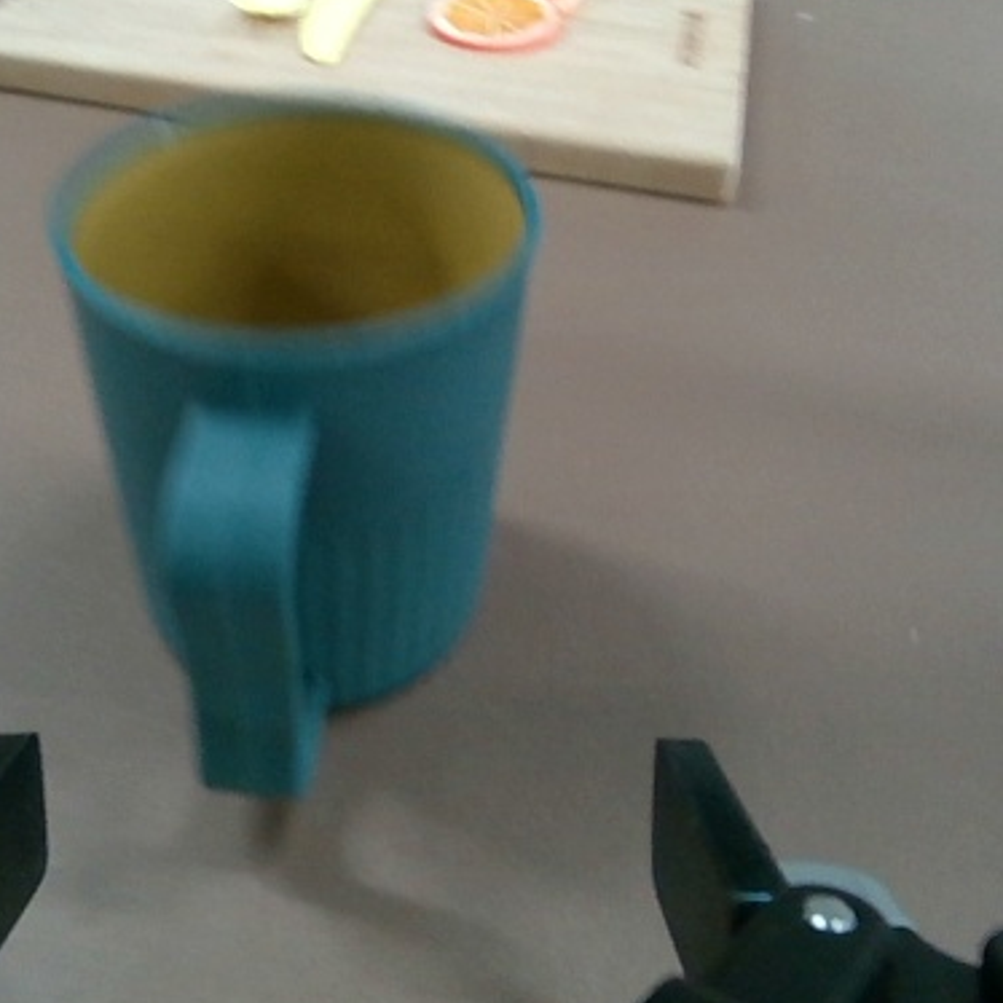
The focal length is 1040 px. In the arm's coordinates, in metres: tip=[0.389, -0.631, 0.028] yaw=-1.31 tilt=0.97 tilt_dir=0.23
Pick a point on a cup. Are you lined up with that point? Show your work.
Cup: at (299, 449)
Spot straight below the gripper: (350, 889)
Gap right in the image ≈ -0.006 m
Gap up in the image ≈ 0.022 m
Image right, in the arm's axes = (cos(yaw), sin(yaw)) = (cos(-1.31), sin(-1.31)) = (0.258, -0.966)
Image up, in the arm's axes = (-sin(yaw), cos(yaw)) = (0.966, 0.258)
Move = gap right × image right + gap up × image up = -0.006 × (0.258, -0.966) + 0.022 × (0.966, 0.258) = (0.020, 0.011) m
Target = tip + move = (0.389, -0.631) + (0.020, 0.011) = (0.409, -0.620) m
Length of the move = √(0.020² + 0.011²) = 0.023 m
Lined up (within 0.02 m)? 0.023 ≥ 0.02, so no
